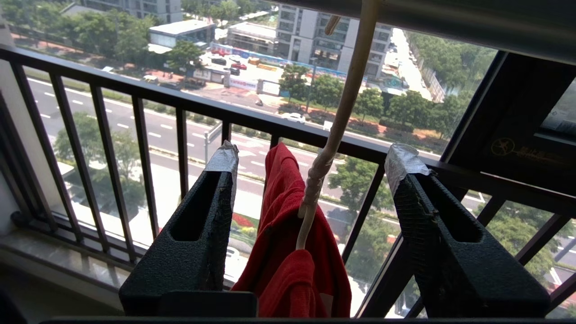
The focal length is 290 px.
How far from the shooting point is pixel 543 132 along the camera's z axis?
18.80 inches

